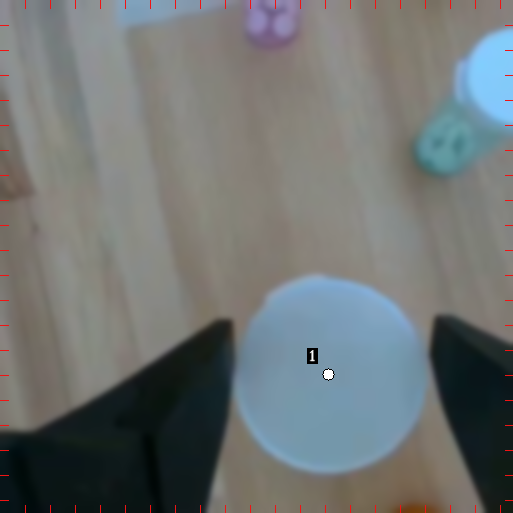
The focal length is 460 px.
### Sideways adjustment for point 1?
0.3 cm left

